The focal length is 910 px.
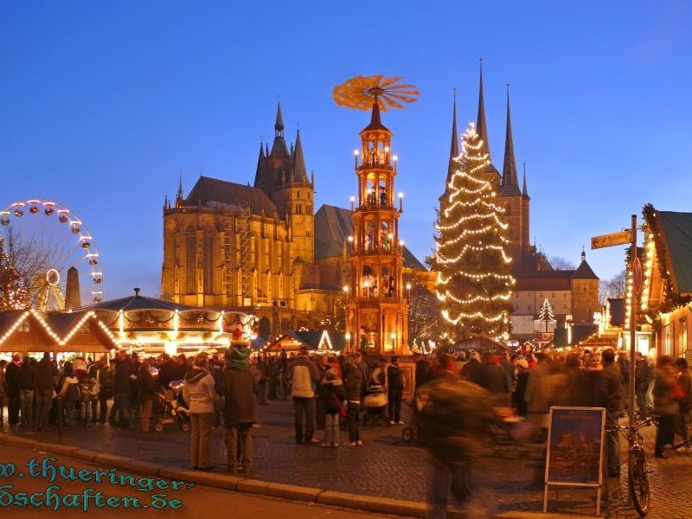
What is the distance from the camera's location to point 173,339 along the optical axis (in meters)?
30.6

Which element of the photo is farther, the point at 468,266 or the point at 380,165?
the point at 468,266

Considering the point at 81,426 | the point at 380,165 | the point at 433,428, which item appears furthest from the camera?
the point at 380,165

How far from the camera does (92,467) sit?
13.6 meters

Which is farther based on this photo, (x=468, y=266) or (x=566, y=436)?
(x=468, y=266)

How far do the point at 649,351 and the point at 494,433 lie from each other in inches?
576

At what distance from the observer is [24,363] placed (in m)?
19.2

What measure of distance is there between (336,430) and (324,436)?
132 centimetres

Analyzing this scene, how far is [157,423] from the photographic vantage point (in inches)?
743

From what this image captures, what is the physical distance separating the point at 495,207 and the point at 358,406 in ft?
128

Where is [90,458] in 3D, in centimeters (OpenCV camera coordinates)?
(-398, 309, 1422)

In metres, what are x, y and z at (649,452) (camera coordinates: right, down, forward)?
(4.80, 3.06, 14.37)

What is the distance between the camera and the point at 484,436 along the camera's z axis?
287 inches

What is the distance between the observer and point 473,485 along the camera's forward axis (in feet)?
24.0

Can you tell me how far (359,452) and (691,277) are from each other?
22.0ft

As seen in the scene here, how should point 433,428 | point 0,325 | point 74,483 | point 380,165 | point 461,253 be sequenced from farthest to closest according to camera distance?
point 461,253
point 380,165
point 0,325
point 74,483
point 433,428

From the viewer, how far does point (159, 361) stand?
81.1ft

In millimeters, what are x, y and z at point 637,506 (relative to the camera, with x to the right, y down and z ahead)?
(2993, 2539, 9331)

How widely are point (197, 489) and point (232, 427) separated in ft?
3.84

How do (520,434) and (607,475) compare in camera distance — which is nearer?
(520,434)

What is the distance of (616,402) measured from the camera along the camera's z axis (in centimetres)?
1151

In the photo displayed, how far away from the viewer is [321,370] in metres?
16.9

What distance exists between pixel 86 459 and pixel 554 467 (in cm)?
786
